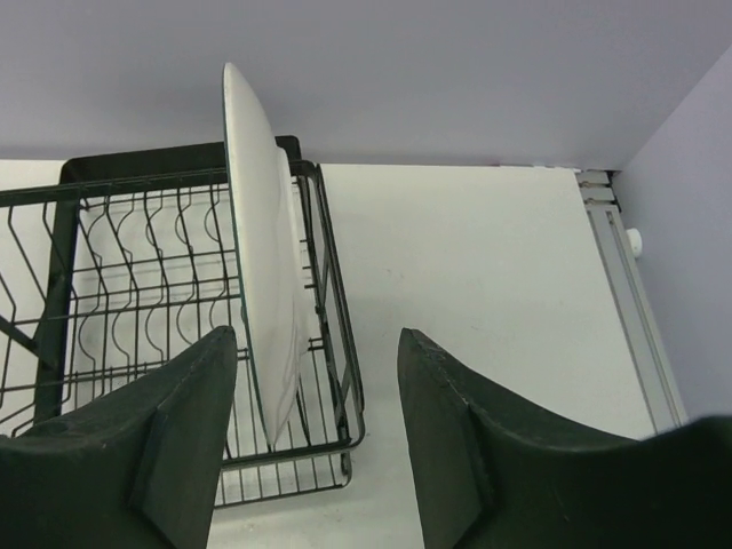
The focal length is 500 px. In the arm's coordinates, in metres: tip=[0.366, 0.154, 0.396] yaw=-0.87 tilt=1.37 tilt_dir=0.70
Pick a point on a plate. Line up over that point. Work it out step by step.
Plate: pixel (260, 180)
Going straight down, the gripper lands at: (312, 478)
Offset right in the image ≈ -0.024 m
Offset up in the image ≈ 0.077 m
Image right, in the arm's axes = (cos(yaw), sin(yaw)) = (cos(-0.87), sin(-0.87)) = (0.645, -0.764)
Image up, in the arm's axes = (-sin(yaw), cos(yaw)) = (0.764, 0.645)
Move = offset right × image right + offset up × image up = -0.024 × (0.645, -0.764) + 0.077 × (0.764, 0.645) = (0.043, 0.068) m
Target = tip + move = (0.366, 0.154) + (0.043, 0.068) = (0.409, 0.222) m
Length of the move = √(0.043² + 0.068²) = 0.080 m
Lined up before moving (within 0.02 m)? 0.080 ≥ 0.02, so no
